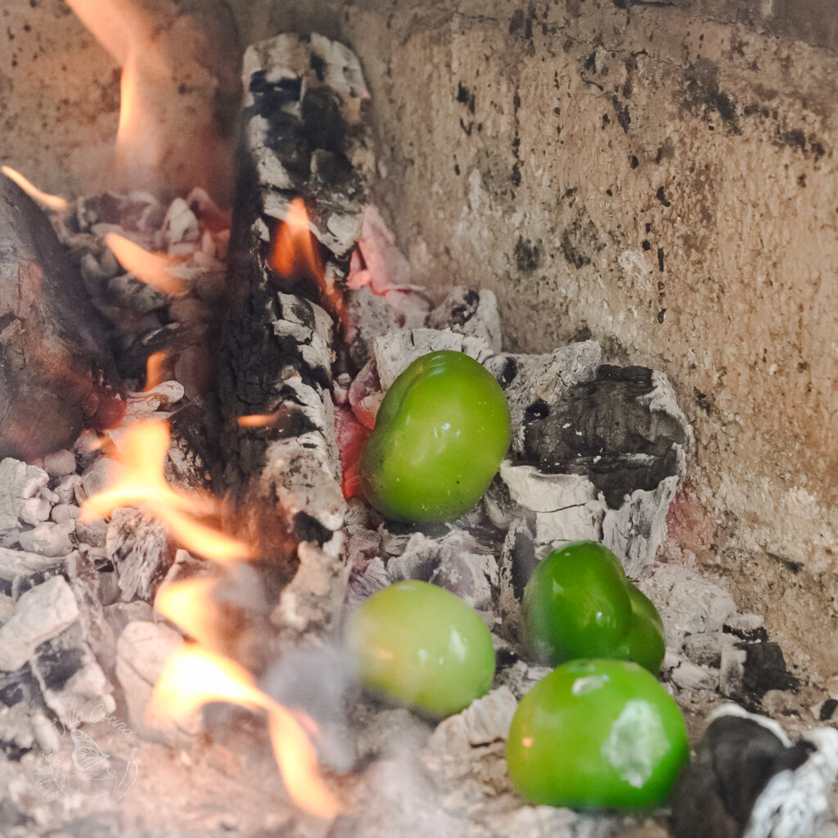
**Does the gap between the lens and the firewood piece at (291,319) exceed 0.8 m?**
No

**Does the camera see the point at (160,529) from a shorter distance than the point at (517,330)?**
Yes

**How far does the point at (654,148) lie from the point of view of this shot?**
0.425 m

